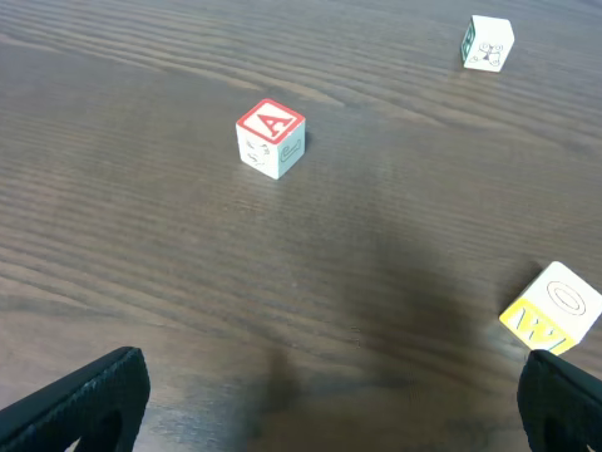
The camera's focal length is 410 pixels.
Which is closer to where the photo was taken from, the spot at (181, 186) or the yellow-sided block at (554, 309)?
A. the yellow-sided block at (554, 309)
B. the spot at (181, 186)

A.

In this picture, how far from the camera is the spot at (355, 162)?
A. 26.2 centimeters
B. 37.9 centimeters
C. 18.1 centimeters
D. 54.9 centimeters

A.

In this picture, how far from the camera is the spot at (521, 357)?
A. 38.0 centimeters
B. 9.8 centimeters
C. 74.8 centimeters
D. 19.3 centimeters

D.

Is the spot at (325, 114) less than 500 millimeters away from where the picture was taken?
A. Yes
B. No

A.

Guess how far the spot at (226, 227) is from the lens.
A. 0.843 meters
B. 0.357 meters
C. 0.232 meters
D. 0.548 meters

C.

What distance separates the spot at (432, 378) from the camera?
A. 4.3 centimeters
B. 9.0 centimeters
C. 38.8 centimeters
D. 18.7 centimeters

D.

